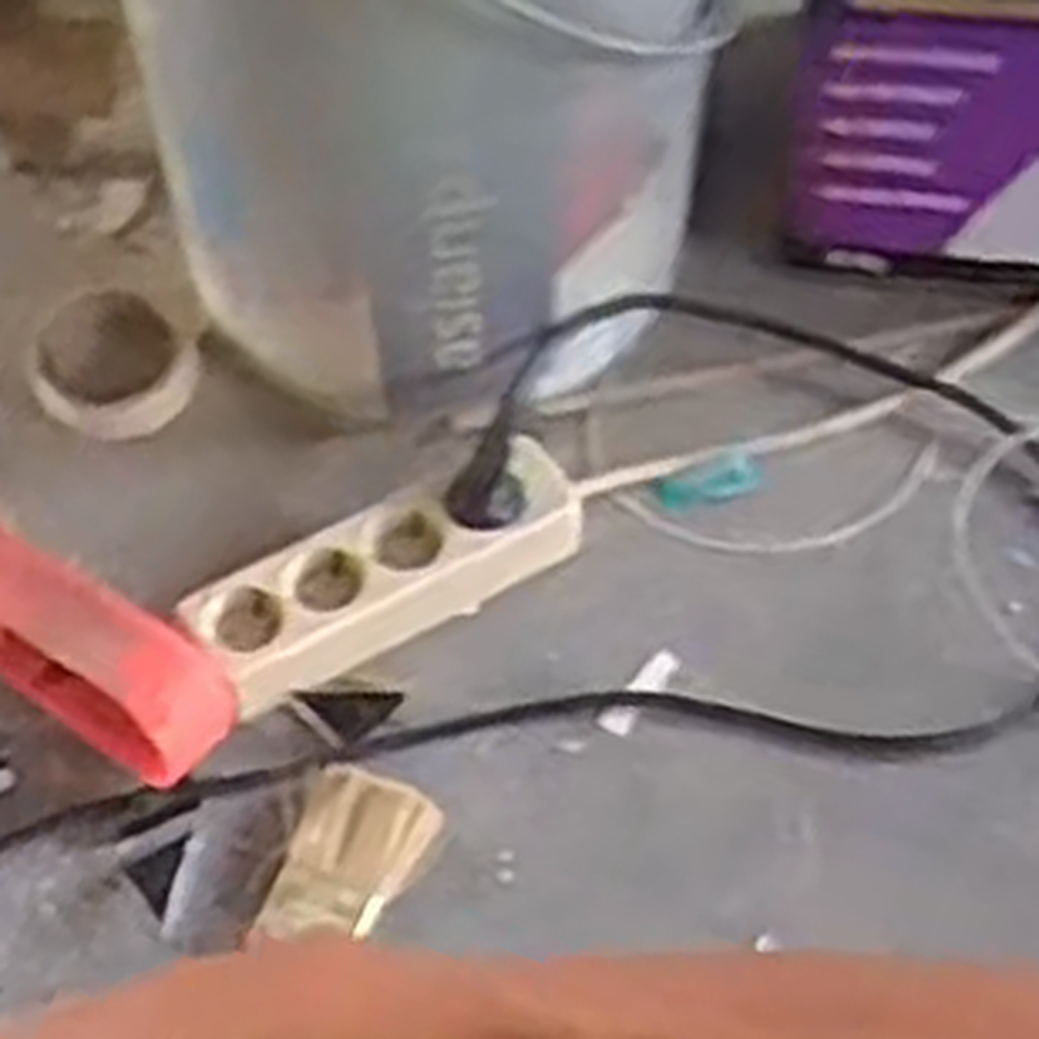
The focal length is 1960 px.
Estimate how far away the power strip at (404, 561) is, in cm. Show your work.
Edges: (218, 662), (580, 484)
True span ≈ 19.8 cm
Span in pixels = √((580 - 218)² + (662 - 484)²) = 403 px
Depth = focal length × true span / span in pixels = 1960 × 19.8 / 403 = 96.3 cm
